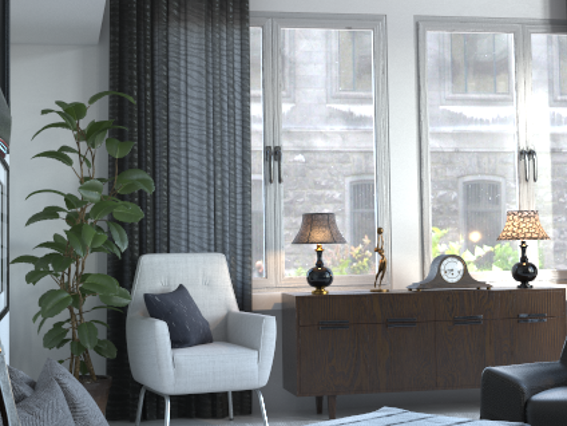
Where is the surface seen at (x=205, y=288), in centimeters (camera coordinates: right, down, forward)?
(-38, 37, 586)

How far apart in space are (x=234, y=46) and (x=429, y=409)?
2122 millimetres

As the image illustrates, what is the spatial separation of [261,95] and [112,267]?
3.89ft

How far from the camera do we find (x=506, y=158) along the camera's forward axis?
6491mm

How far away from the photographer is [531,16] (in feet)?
21.4

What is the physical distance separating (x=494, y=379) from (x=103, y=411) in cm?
230

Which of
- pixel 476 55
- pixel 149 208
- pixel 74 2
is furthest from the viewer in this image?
pixel 476 55

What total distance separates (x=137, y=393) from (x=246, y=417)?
0.56 metres

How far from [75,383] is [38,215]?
2083 millimetres

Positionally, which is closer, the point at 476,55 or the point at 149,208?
the point at 149,208

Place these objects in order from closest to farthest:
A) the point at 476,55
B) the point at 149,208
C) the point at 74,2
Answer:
the point at 74,2 → the point at 149,208 → the point at 476,55

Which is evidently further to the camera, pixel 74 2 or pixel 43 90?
pixel 43 90

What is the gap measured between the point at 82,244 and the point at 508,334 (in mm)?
2164

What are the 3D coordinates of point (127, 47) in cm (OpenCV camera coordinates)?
(-79, -84, 601)

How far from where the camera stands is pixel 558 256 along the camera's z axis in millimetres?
6531

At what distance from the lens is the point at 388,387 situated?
5.80m

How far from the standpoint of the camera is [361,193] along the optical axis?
249 inches

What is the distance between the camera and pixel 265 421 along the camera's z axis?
541 centimetres

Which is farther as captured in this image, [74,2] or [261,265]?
[261,265]

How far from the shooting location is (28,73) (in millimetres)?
6015

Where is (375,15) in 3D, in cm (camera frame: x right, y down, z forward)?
(50, -107, 636)

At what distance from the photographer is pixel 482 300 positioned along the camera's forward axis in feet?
19.3

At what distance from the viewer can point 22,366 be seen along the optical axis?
5.97 m
